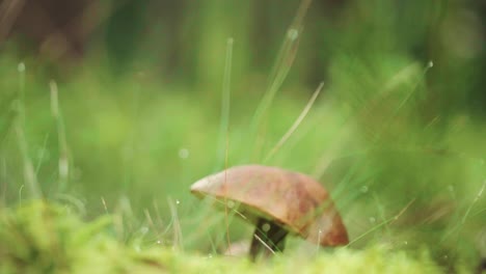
what depth is the mushroom near (276,207) at
Report lengths in meters. ~0.366 meters
How far away does the mushroom stem near (267,239) sit from the point where this was shot, in meters? ~0.385 meters
What's the depth to the spot at (417,16), in meters? ~0.409 meters
